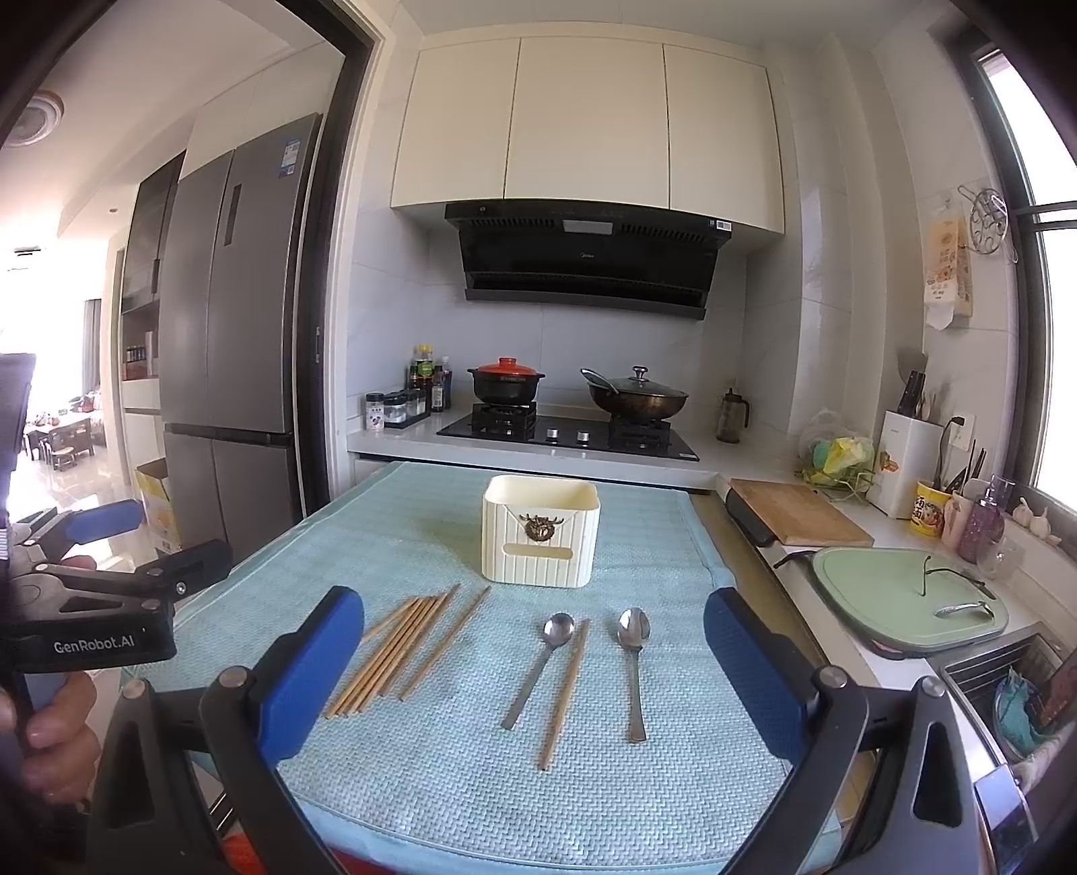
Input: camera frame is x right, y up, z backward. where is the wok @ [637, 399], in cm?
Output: (30.5, 19.2, -115.7)
